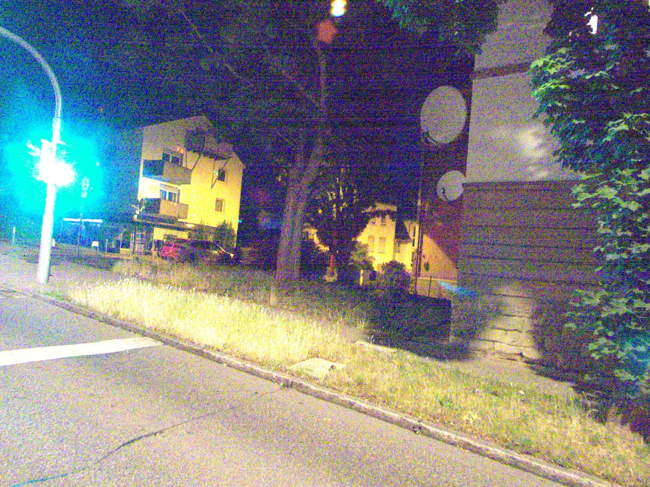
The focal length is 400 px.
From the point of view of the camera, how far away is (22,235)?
24.4 m

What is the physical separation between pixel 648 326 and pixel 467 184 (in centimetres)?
410

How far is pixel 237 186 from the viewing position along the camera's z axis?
3788 centimetres

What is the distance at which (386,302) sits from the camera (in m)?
13.3

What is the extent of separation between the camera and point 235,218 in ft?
124

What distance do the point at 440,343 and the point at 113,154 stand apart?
3146 cm

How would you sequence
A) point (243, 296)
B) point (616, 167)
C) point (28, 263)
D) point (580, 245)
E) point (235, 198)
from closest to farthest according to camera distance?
point (616, 167), point (580, 245), point (243, 296), point (28, 263), point (235, 198)

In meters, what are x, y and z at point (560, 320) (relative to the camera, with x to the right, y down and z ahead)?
(3.76, 1.19, 6.46)

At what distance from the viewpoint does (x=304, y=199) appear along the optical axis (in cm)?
1203

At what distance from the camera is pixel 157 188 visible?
30306 millimetres

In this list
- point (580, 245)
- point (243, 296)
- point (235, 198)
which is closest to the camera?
point (580, 245)

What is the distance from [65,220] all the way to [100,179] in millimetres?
5813

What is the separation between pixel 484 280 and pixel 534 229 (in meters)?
1.15

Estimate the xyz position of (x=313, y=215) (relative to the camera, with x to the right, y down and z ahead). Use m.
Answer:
(-0.64, -1.47, 22.00)

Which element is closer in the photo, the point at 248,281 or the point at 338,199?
the point at 248,281

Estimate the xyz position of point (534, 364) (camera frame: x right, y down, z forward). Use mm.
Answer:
(3480, 1933, 6684)

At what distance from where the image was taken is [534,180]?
690 centimetres

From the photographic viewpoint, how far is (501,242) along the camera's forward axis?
7060 millimetres

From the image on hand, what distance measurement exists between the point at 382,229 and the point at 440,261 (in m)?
21.4

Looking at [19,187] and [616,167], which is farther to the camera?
[19,187]

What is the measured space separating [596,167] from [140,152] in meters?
30.4

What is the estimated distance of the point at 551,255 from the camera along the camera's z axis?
21.8 feet

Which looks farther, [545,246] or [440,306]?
[440,306]
